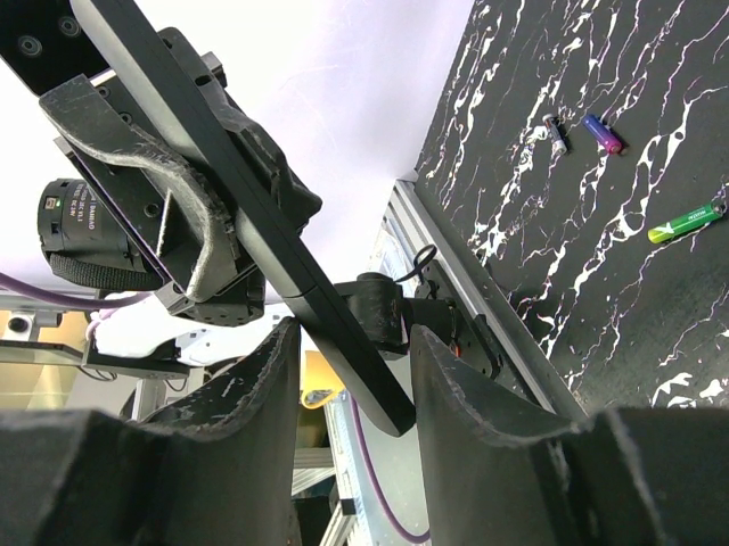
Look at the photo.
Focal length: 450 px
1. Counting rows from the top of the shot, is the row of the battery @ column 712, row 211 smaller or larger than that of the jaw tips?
smaller
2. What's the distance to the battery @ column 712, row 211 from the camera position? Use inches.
10.4 inches
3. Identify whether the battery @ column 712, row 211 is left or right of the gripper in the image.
right
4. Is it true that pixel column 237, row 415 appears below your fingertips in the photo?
yes
